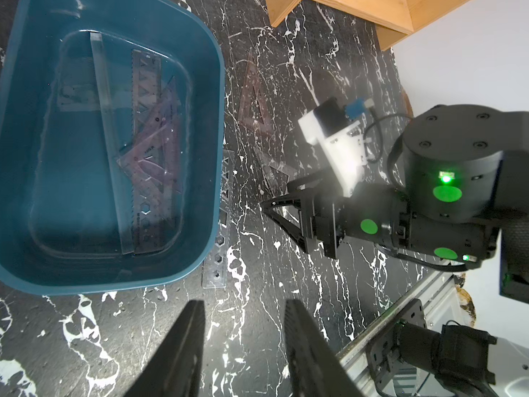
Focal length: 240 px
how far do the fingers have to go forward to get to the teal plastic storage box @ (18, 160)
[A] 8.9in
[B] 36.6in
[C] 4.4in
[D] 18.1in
C
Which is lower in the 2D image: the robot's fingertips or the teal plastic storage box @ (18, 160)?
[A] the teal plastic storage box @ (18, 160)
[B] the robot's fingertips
B
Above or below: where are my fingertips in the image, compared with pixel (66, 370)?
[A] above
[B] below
A
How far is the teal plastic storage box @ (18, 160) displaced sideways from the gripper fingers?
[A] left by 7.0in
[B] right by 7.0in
A
